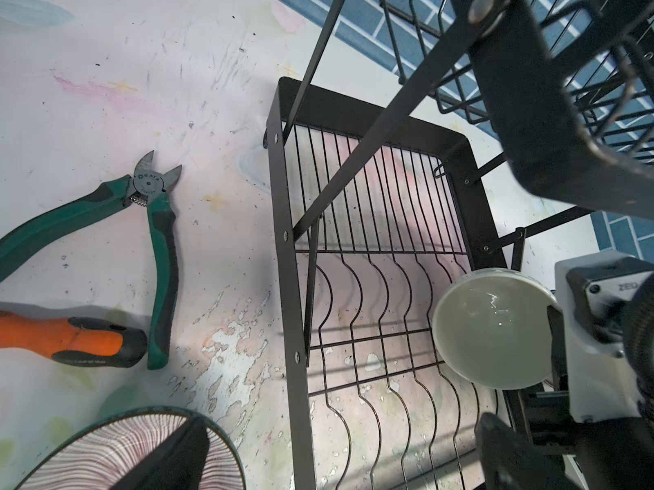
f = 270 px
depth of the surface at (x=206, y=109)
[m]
roughly 0.324 m
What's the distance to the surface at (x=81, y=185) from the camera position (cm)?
roughly 24.8 cm
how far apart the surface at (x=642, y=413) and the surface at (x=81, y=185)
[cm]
roughly 42.0 cm
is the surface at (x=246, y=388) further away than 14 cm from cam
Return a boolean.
true
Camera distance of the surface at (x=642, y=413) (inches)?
roughly 5.4 in
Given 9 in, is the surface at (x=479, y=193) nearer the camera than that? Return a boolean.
false
